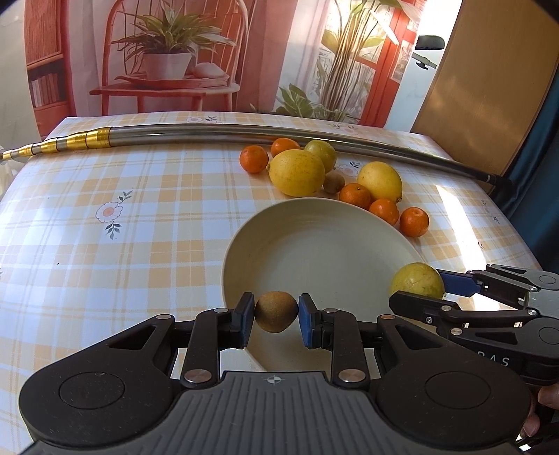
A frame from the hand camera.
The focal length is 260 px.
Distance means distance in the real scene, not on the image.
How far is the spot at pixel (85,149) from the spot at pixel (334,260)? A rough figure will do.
roughly 38 centimetres
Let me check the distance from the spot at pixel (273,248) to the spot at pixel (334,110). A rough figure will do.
roughly 68 centimetres
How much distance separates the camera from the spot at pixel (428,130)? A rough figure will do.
roughly 62 centimetres
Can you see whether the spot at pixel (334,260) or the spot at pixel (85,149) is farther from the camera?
the spot at pixel (85,149)
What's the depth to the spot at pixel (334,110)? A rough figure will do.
roughly 74 centimetres
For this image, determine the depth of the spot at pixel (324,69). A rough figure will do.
roughly 64 centimetres
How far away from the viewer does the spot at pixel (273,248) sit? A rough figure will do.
roughly 24 centimetres
